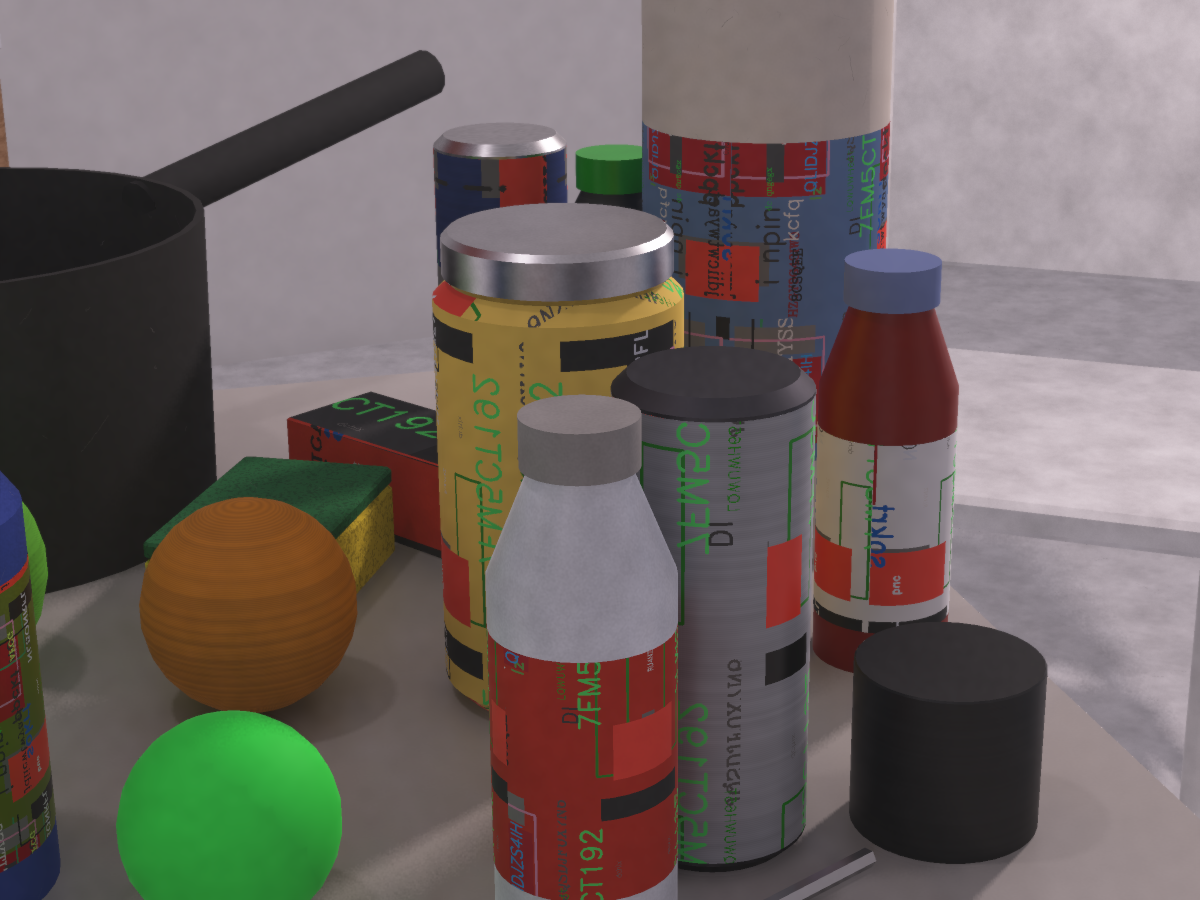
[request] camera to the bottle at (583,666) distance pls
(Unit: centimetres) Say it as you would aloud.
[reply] Fifty-one centimetres.
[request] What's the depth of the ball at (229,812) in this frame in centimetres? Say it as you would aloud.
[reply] Fifty-two centimetres.
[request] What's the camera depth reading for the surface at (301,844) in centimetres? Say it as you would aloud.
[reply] Fifty-three centimetres.
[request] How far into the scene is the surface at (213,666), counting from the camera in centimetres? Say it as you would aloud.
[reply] Sixty-four centimetres.
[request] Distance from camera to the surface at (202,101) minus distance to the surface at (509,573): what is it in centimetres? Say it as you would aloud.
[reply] Three hundred two centimetres.
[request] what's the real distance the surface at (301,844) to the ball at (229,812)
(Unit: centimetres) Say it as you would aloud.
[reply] Two centimetres.
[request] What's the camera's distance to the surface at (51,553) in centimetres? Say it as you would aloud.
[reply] Seventy-six centimetres.
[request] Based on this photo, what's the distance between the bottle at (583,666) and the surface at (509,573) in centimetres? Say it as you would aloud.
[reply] Three centimetres.
